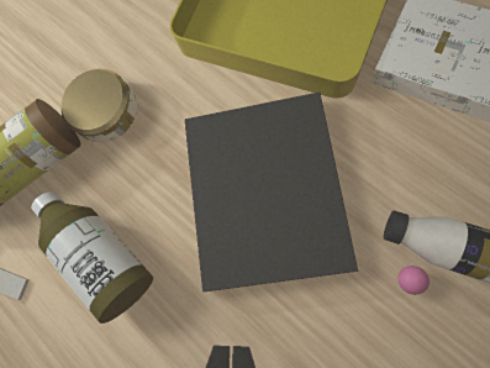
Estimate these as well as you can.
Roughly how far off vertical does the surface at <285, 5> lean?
90°
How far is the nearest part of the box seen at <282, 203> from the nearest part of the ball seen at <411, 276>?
3.8 cm
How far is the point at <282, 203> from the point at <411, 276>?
13.7 cm
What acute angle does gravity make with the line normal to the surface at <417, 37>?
0°
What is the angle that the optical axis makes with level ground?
74°
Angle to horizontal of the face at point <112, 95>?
0°
